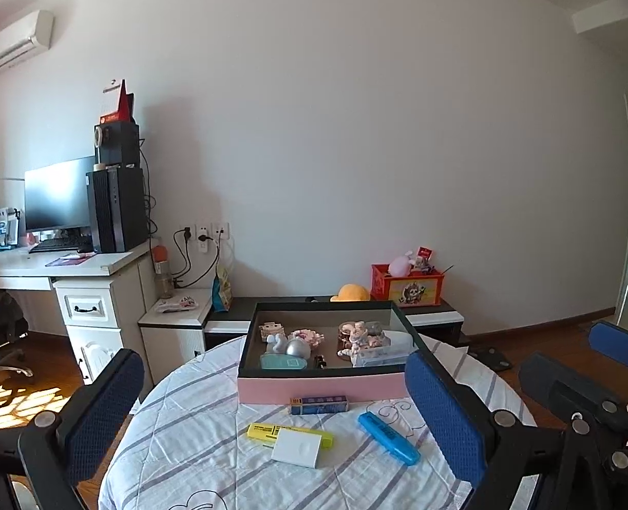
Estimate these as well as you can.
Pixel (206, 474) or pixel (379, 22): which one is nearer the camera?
Looks like pixel (206, 474).
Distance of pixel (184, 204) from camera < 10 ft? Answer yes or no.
yes
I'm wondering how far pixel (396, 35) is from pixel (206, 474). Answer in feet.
About 6.4 ft, straight-line.
